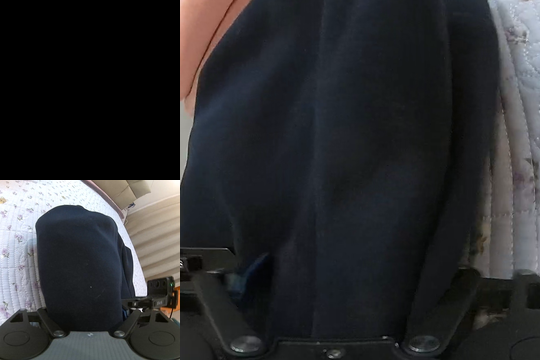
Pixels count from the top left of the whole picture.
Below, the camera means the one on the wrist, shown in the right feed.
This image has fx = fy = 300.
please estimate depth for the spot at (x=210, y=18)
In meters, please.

~0.465 m

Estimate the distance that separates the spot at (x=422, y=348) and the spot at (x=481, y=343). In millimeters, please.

~13 mm

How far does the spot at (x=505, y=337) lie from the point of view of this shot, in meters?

~0.054 m

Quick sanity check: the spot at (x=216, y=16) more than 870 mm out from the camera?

No

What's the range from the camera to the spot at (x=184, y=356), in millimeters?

~45 mm

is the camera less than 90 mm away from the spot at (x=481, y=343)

Yes

